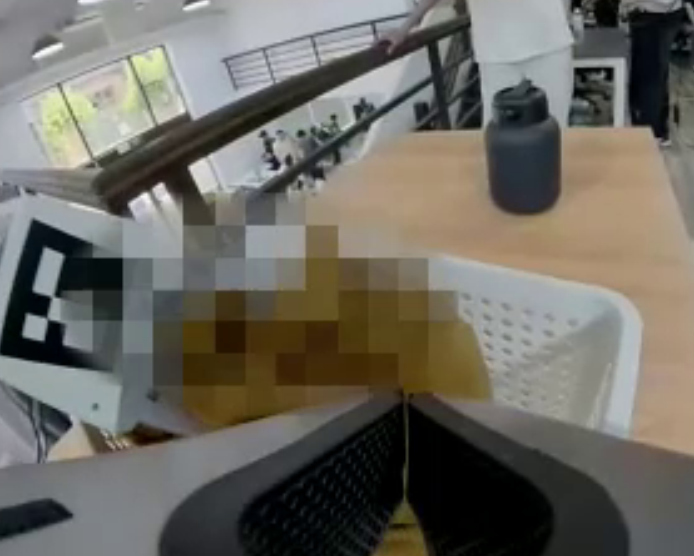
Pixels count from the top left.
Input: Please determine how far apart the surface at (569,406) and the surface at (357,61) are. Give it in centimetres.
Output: 119.5cm.
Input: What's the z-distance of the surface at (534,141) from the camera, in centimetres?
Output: 51.9cm.
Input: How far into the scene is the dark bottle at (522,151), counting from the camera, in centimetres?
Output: 53.5cm.
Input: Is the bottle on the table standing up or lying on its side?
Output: The bottle is standing upright.
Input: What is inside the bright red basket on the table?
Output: The basket is white, not red.
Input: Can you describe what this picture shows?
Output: A gripper's dark jaws hold something yellowish-brown and partly pixelated near a white basket on a wooden table, with a dark bottle, a railing and people in the background.
